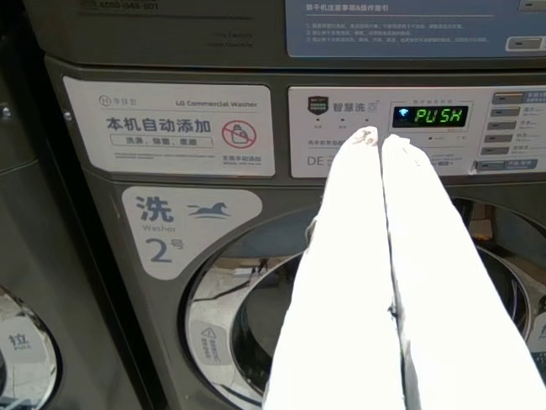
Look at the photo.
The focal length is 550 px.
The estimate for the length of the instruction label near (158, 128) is 0.184 m.
